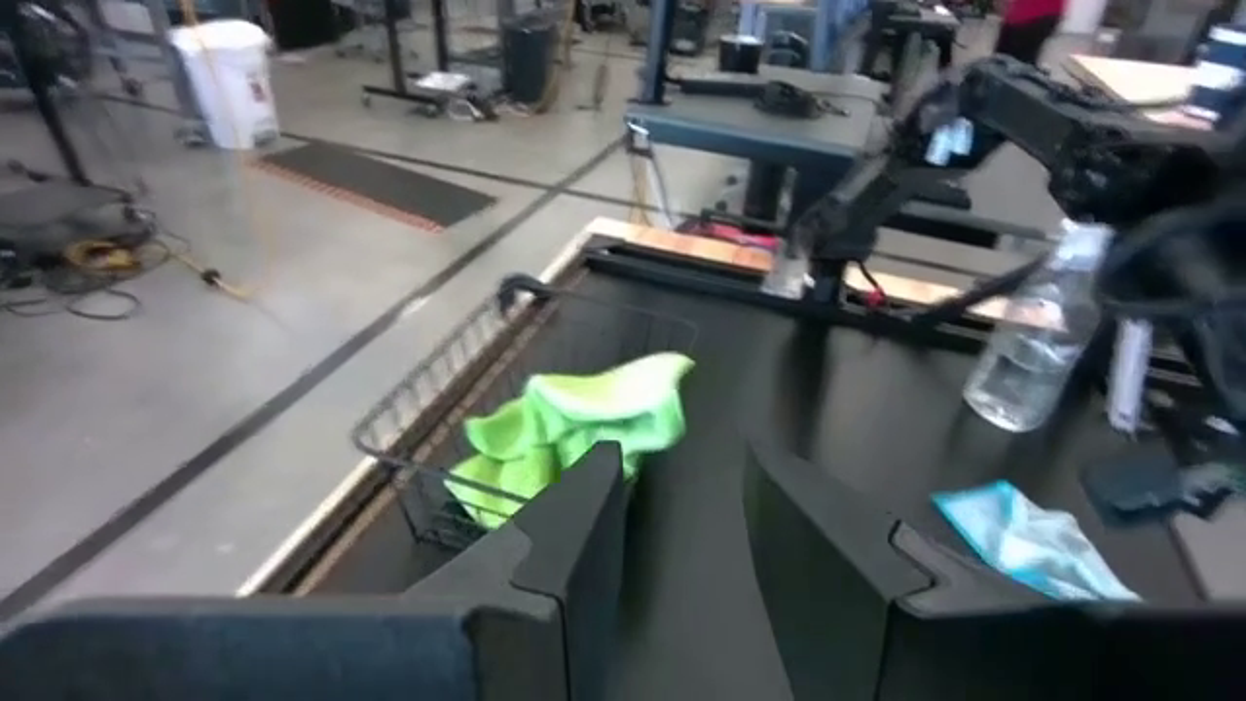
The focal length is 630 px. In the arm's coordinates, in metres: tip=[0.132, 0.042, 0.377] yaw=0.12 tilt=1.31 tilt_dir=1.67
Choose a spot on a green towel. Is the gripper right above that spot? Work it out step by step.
Green towel: at (616, 405)
Where the gripper would land: below the picture
Offset right in the picture ~ -0.007 m
Offset up in the picture ~ 0.325 m
Picture right, in the arm's axes = (cos(yaw), sin(yaw)) = (cos(0.12), sin(0.12)) = (0.993, 0.120)
Picture up, in the arm's axes = (-sin(yaw), cos(yaw)) = (-0.120, 0.993)
Move = offset right * picture right + offset up * picture up = -0.007 * (0.993, 0.120) + 0.325 * (-0.120, 0.993) = (-0.046, 0.322) m
Target = tip + move = (0.132, 0.042) + (-0.046, 0.322) = (0.086, 0.364) m
Length of the move = sqrt((-0.046)**2 + 0.322**2) = 0.325 m
Lined up (within 0.02 m)? 0.325 >= 0.02, so no
